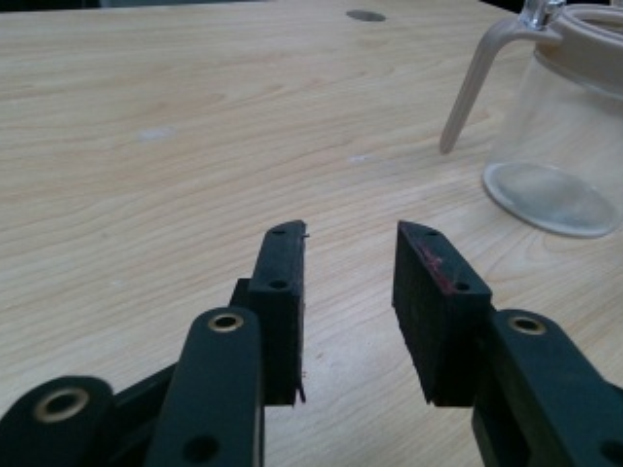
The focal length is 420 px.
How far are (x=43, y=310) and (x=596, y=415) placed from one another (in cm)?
17.2

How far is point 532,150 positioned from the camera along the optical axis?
0.211 m

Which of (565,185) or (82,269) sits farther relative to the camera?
(565,185)

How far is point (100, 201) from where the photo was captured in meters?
0.207

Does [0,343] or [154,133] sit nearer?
[0,343]

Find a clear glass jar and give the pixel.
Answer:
(598,137)

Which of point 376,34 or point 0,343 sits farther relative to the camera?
point 376,34

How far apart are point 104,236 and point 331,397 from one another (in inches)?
4.84

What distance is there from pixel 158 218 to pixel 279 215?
58mm

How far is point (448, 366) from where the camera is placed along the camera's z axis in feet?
0.252

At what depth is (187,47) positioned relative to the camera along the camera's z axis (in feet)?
1.225

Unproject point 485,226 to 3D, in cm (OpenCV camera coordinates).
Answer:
(9.1, -0.4, 22.2)

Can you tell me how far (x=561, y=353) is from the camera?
6.2 centimetres

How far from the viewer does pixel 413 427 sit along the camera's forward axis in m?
0.138

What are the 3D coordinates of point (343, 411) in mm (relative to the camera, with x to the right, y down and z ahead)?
(11, 59, 139)

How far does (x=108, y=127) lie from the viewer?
25.9 centimetres

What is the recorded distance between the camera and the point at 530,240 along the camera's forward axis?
21.7cm

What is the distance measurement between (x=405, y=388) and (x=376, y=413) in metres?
0.015
